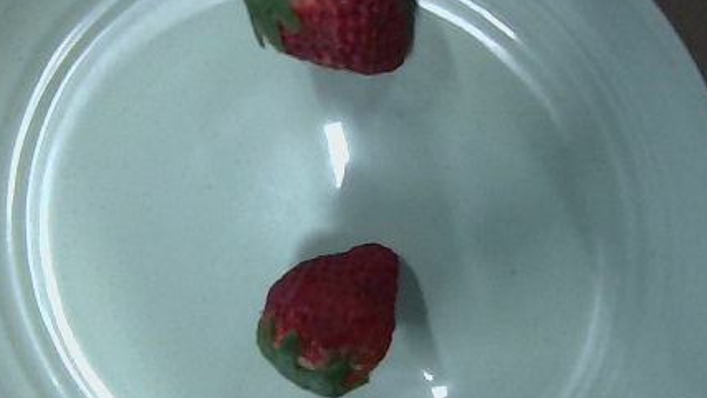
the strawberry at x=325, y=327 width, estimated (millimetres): 30
